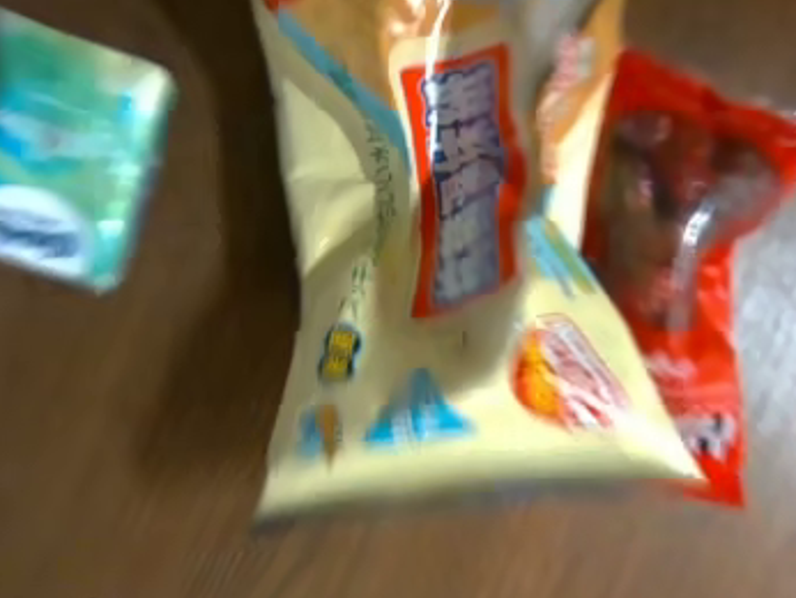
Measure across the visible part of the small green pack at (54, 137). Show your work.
Physical size: about 7.9 cm
Edges: (16, 266), (85, 39)
Size in pixels = sqrt((85 - 16)^2 + (266 - 39)^2) = 237 px
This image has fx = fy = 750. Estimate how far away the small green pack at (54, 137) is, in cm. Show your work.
Depth = focal length * physical size / size in pixels = 750 * 7.9 / 237 = 25.0 cm
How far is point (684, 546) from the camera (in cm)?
33.7
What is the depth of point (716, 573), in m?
0.342
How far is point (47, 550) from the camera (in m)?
0.286
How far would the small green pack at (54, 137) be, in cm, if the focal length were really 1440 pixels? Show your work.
Depth = focal length * physical size / size in pixels = 1440 * 7.9 / 237 = 48.0 cm
